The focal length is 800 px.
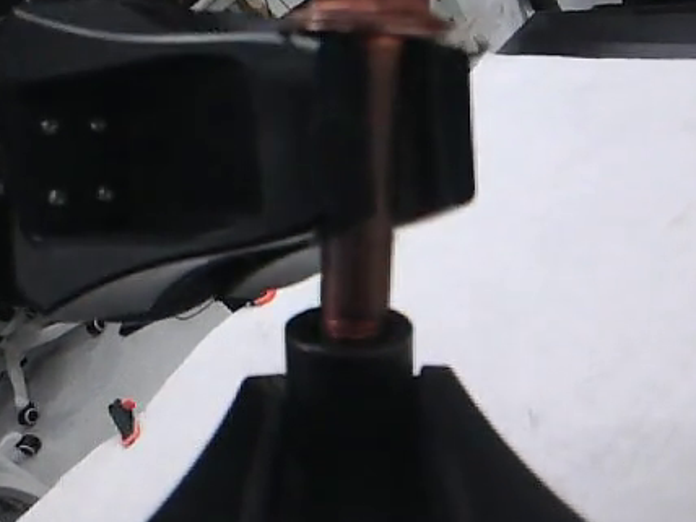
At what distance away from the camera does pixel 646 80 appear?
0.583 m

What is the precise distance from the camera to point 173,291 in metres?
0.130

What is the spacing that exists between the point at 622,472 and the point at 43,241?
0.313m

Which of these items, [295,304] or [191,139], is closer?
[191,139]

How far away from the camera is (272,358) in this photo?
59.4 centimetres

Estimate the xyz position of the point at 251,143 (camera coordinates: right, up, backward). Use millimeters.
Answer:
(-13, 16, -107)

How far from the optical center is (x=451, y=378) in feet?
0.392

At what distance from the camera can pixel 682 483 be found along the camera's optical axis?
13.79 inches

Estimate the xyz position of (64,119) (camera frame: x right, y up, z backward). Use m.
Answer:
(-0.045, 0.022, -0.125)

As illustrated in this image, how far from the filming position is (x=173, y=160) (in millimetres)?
118

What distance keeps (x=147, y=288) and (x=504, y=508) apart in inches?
2.65

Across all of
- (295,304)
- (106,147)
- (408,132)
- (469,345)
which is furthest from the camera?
(295,304)

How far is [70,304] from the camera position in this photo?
0.129 meters

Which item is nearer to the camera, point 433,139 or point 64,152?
point 433,139

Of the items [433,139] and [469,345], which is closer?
[433,139]

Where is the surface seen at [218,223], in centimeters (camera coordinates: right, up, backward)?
(-1.8, 0.5, -11.2)

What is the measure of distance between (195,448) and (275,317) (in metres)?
0.117

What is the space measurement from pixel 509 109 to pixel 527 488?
60.5 centimetres

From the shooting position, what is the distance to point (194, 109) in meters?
0.113

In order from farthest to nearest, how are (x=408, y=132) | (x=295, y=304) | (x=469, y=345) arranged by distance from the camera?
(x=295, y=304) → (x=469, y=345) → (x=408, y=132)

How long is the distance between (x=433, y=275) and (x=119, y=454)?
0.903ft

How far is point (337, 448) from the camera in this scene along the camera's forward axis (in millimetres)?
104

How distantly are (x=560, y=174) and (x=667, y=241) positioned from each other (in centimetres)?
11.9
